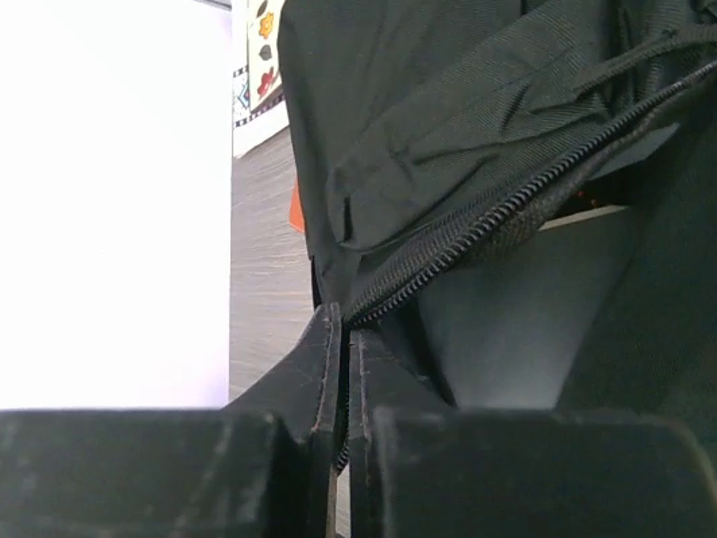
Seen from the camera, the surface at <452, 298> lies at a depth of 37.5 centimetres.
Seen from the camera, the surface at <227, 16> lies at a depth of 84.4 centimetres.
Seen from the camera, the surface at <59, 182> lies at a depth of 70.9 centimetres.
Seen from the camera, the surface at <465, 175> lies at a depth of 27.5 centimetres.
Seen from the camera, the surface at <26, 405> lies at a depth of 68.2 centimetres.
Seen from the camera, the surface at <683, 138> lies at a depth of 21.9 centimetres.
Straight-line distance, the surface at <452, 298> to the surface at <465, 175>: 12.2 centimetres.
